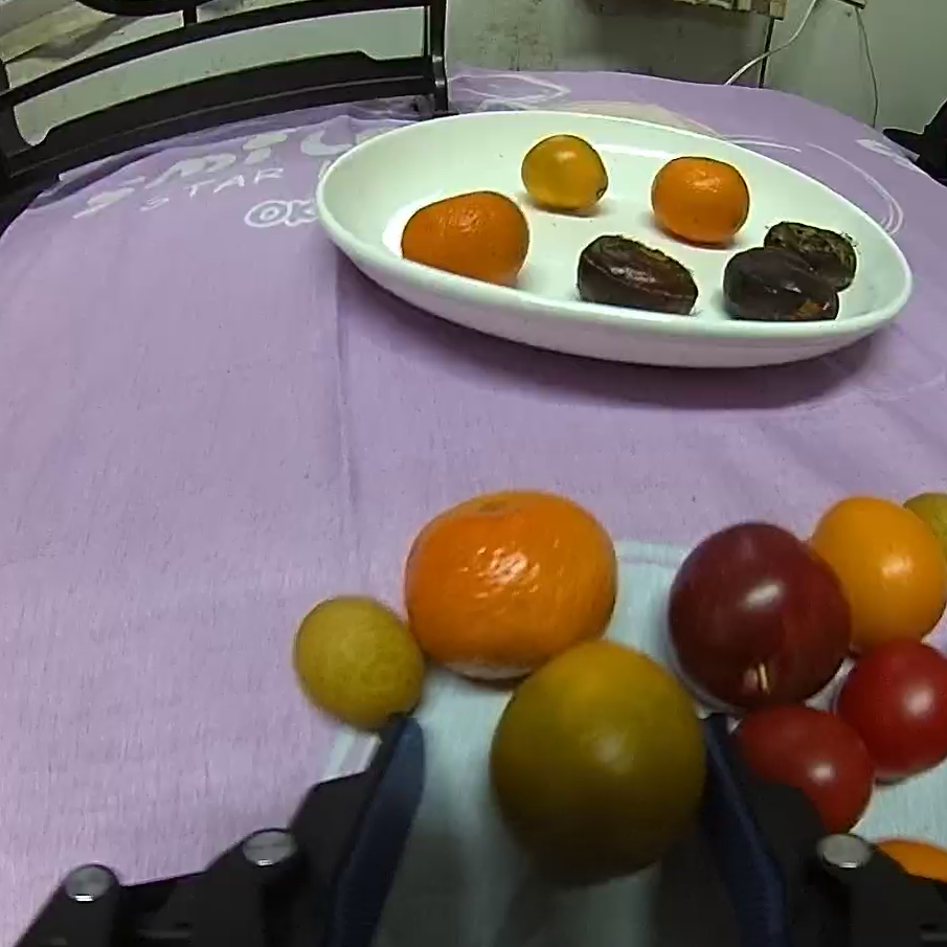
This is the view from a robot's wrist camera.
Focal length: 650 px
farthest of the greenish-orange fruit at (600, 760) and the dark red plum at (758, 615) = The dark red plum
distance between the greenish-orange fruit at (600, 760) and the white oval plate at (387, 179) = 11 in
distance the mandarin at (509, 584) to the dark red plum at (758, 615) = 2 in
